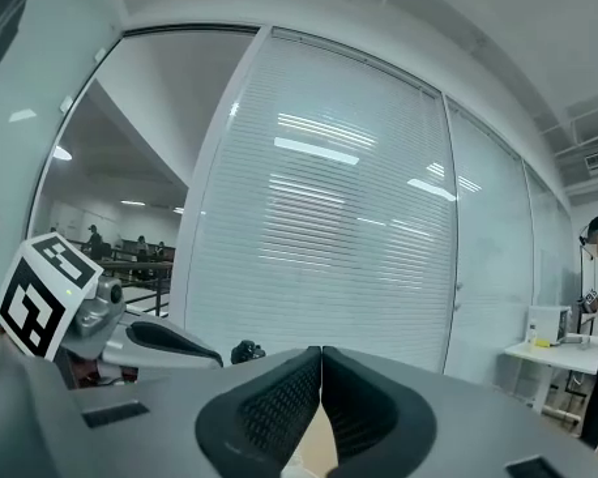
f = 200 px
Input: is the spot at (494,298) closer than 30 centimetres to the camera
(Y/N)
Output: N
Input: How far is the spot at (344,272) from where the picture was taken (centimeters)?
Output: 66.9
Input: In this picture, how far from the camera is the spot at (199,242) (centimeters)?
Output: 60.0
